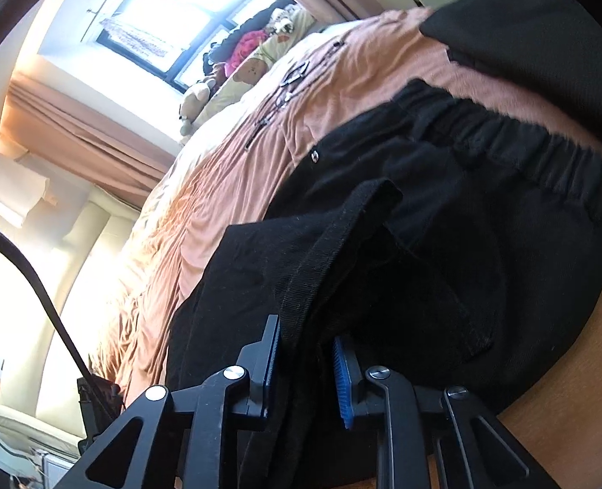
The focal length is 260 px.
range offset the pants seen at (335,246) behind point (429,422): 4.3 cm
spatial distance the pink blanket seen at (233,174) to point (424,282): 49.3 cm
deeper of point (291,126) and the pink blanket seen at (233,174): The pink blanket seen at (233,174)
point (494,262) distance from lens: 11.9 cm
